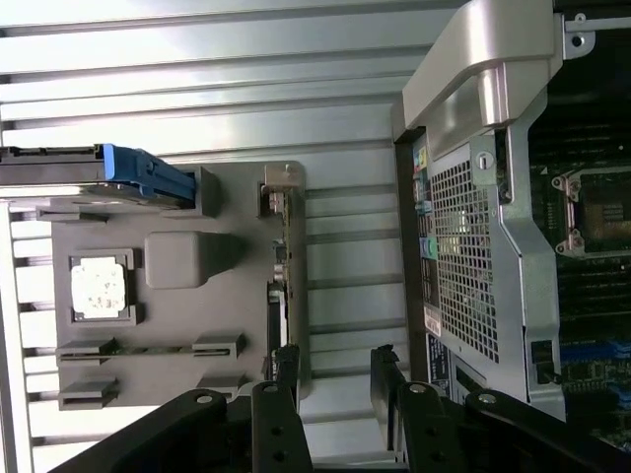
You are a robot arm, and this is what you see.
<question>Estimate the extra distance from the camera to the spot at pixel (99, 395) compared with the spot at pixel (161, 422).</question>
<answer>22.2 centimetres</answer>
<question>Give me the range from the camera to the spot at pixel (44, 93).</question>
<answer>34.0 centimetres</answer>
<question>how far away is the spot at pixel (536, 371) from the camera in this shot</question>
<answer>17.5 centimetres</answer>
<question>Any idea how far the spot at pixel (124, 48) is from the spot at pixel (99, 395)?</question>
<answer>29.6 centimetres</answer>
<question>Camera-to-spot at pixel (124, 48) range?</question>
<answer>33.8 centimetres</answer>
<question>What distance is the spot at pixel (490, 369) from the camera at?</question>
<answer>21.0 centimetres</answer>
